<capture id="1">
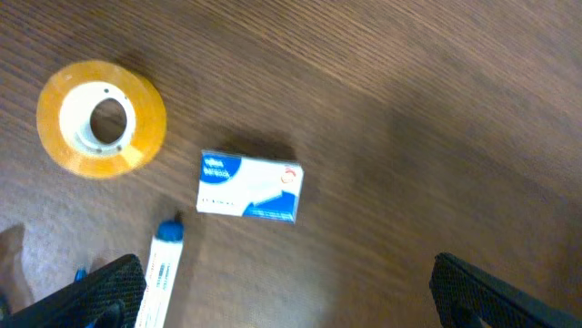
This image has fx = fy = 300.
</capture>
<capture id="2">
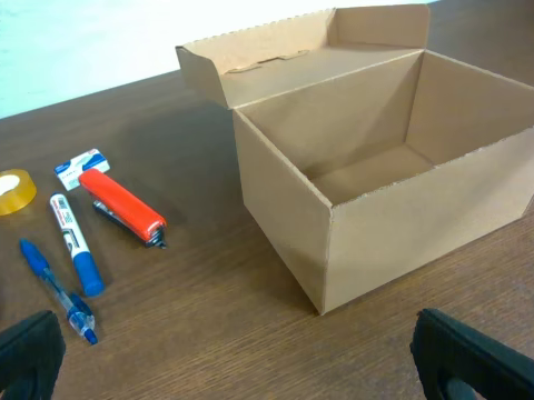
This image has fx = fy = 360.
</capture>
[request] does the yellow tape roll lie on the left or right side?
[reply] left
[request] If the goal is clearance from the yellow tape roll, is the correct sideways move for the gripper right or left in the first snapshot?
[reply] right
